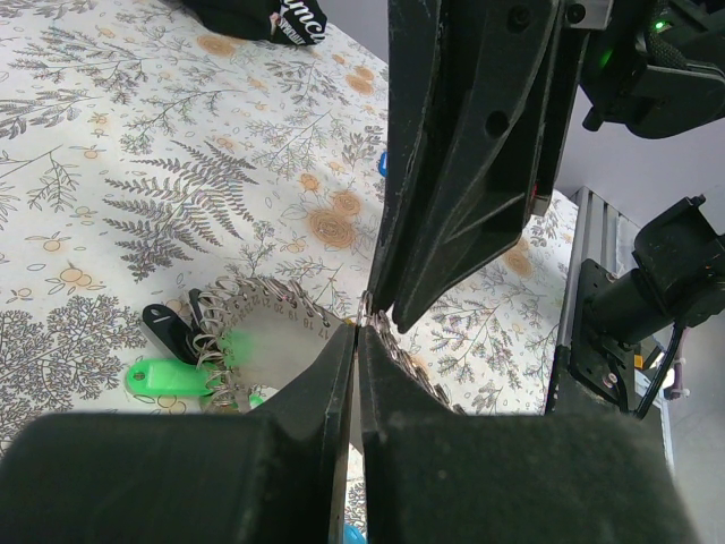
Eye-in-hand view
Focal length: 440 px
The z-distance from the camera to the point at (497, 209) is 181 mm.
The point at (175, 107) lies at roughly 385 mm from the camera.
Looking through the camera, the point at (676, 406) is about 443 mm away.
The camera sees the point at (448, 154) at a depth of 159 mm.
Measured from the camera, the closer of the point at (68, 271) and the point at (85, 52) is the point at (68, 271).
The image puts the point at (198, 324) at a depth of 255 mm.
